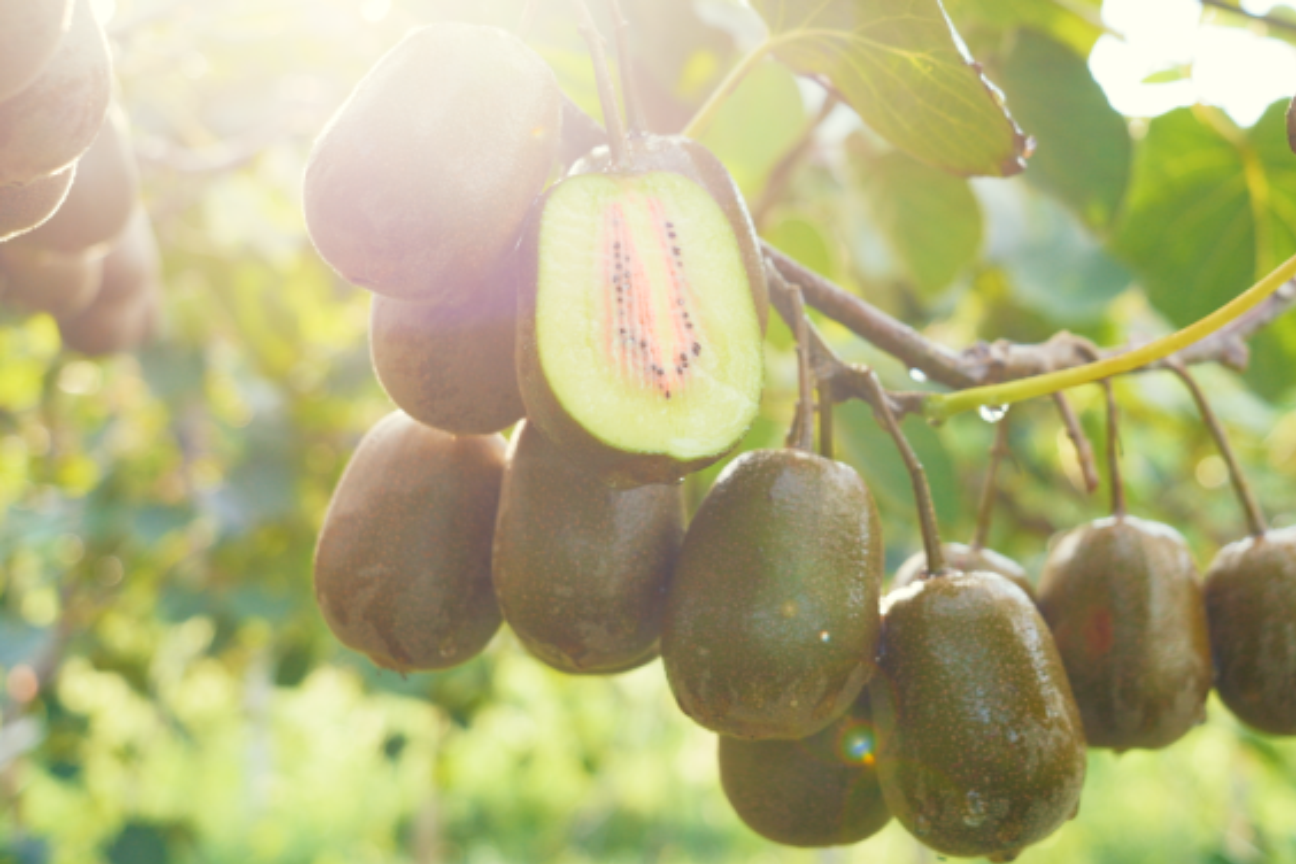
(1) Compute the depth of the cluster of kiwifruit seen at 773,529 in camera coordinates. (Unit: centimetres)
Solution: Roughly 26.1 cm from the viewpoint.
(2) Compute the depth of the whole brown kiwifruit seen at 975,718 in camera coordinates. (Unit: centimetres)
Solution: Roughly 26.3 cm from the viewpoint.
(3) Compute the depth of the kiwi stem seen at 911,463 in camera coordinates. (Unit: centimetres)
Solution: Roughly 30.1 cm from the viewpoint.
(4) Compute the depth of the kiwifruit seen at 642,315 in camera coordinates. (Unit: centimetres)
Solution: Roughly 23.8 cm from the viewpoint.
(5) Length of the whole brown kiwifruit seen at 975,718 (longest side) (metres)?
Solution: around 0.060 m
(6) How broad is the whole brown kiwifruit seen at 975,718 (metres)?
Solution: Close to 0.041 m.
